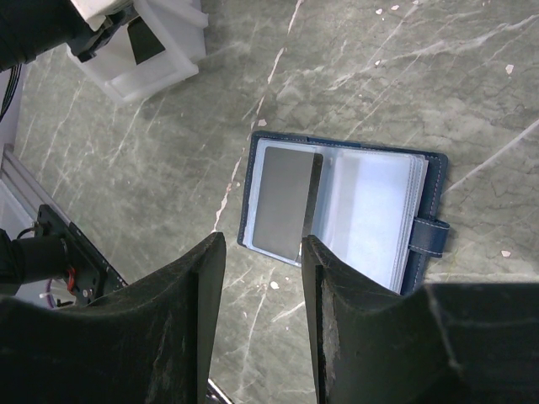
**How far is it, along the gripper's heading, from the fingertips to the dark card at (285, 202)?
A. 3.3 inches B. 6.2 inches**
A. 3.3 inches

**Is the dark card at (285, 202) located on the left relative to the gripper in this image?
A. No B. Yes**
A. No

